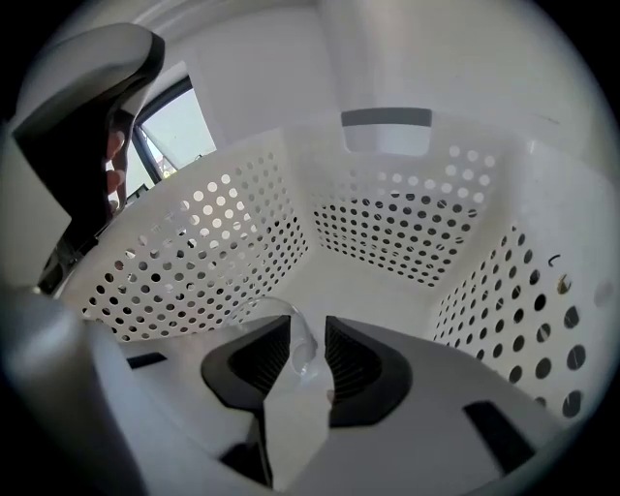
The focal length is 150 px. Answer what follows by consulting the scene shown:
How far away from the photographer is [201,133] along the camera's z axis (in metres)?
1.052

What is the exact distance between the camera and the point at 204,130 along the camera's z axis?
3.423ft

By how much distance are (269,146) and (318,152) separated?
0.063 meters

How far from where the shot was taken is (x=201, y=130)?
3.391 ft

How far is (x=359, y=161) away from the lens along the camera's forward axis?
0.135 meters

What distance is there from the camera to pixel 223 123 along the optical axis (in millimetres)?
816

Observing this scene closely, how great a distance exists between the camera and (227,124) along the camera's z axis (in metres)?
0.830

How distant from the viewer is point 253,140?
144 mm

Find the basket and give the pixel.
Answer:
(407, 213)

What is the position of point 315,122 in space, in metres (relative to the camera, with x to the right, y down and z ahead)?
(0.006, -0.133, 0.129)

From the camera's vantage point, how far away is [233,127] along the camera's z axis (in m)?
0.861

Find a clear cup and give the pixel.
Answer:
(303, 351)

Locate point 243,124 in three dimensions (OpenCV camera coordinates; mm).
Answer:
(-502, -935, 866)
